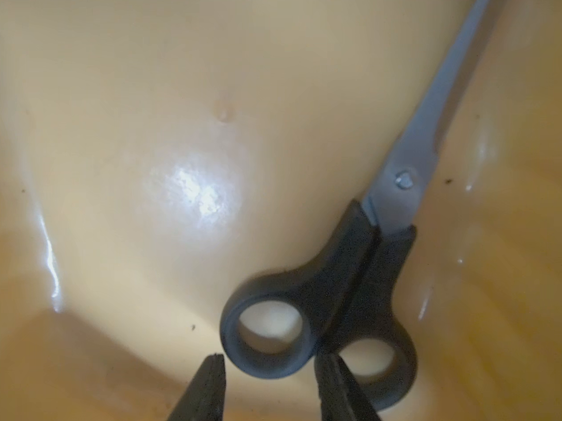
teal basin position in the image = teal basin not found
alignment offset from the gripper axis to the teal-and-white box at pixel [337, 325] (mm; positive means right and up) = no teal-and-white box in this image
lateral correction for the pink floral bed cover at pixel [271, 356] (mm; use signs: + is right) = can't see any pink floral bed cover
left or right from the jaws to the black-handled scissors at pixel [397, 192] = right
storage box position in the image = [89, 100]
